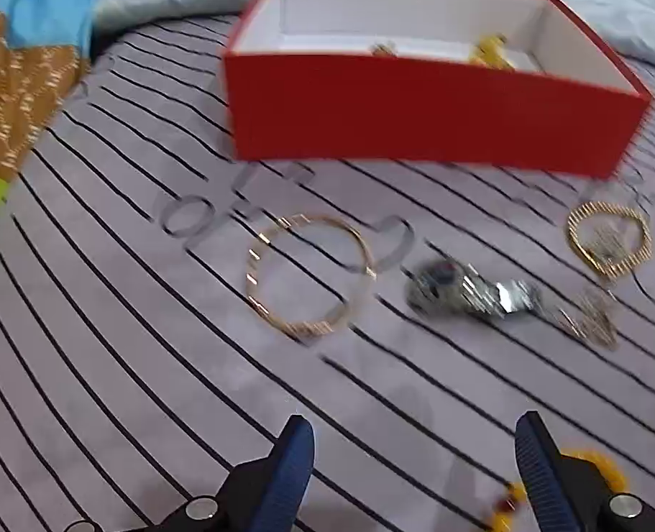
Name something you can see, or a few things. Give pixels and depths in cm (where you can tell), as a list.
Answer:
- red box [433,119]: 21.0 cm
- silver watch [469,292]: 17.0 cm
- thin gold bangle [308,274]
- twisted gold bracelet [610,238]

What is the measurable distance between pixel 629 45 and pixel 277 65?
40.2 cm

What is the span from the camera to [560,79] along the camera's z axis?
18.0 centimetres

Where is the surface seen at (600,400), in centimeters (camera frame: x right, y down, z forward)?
(11.2, 5.6, 15.2)

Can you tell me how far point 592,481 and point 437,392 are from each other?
89 millimetres

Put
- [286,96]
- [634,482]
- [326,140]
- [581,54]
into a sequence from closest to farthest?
[634,482]
[286,96]
[326,140]
[581,54]

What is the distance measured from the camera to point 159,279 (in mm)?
190

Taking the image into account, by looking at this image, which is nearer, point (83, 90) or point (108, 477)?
point (108, 477)

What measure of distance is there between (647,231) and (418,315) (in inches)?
6.07

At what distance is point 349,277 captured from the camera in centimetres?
19.1

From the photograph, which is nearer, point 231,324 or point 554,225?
point 231,324

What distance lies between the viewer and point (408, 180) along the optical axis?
0.226 m

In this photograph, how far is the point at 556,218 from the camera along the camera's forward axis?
0.211 metres

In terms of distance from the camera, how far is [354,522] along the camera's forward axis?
0.433 ft

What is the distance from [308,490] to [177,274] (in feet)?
0.356

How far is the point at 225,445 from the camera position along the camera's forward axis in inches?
5.88

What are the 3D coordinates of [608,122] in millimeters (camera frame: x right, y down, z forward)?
(148, -83, 196)

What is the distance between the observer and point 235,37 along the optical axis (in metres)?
0.204
